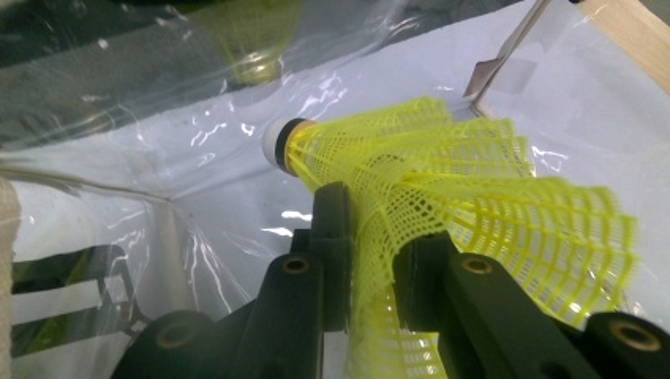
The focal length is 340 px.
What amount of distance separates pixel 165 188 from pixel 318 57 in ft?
0.520

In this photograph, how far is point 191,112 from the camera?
261 millimetres

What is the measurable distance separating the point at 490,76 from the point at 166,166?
0.750 feet

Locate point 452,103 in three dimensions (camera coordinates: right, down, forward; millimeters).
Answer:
(91, -66, 265)

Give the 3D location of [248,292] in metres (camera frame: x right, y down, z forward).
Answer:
(-0.051, 0.062, 0.205)

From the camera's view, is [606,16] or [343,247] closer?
[343,247]

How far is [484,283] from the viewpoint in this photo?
0.065m

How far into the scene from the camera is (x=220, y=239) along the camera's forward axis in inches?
8.63

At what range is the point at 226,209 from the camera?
0.748 feet

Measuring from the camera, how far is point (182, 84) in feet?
0.898

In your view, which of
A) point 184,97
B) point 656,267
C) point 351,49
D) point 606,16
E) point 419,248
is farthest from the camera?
point 606,16

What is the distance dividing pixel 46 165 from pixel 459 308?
11.51 inches

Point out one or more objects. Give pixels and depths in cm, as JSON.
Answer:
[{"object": "bag", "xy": [198, 119], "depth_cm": 25.8}]

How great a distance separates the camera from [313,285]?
65 mm

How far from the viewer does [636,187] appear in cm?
23.7

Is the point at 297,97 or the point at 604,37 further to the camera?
the point at 604,37

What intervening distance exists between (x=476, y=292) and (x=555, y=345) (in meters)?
0.015

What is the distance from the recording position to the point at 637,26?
0.333 metres
